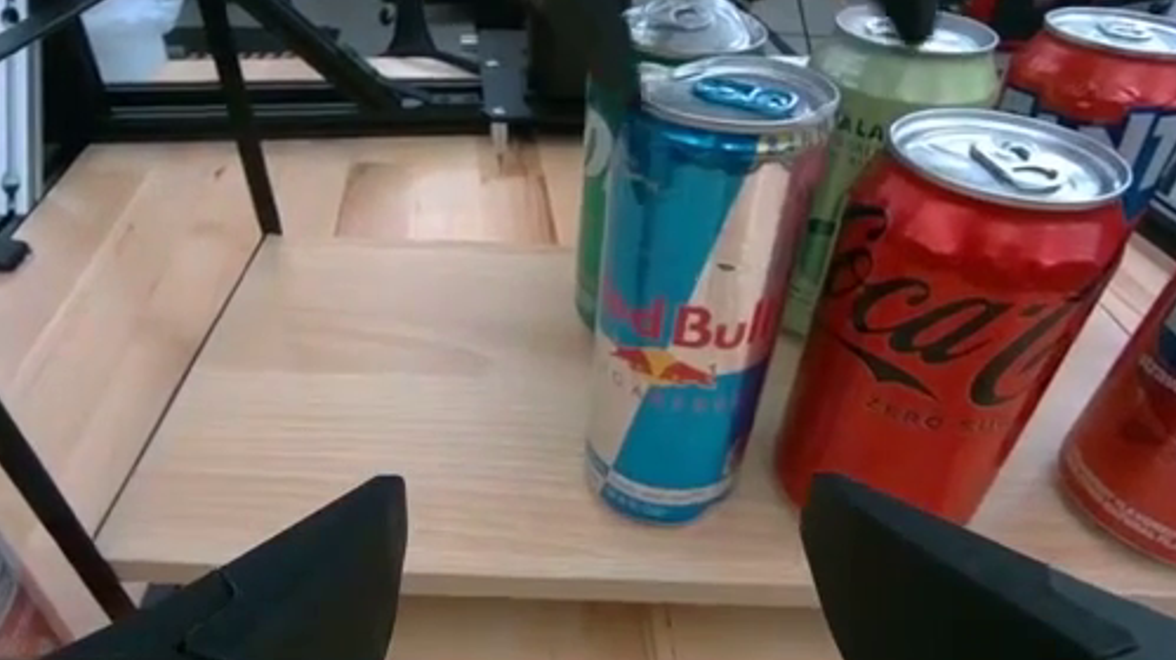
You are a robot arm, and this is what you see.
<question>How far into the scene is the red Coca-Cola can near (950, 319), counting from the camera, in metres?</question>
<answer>About 0.184 metres</answer>
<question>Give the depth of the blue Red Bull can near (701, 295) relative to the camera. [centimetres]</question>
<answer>About 19.2 centimetres</answer>
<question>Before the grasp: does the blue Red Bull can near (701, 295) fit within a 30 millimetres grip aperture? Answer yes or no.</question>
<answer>No</answer>
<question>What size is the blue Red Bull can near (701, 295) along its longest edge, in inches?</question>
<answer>About 5.4 inches</answer>
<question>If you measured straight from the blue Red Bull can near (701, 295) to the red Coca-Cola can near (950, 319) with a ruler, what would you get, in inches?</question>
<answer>About 2.3 inches</answer>
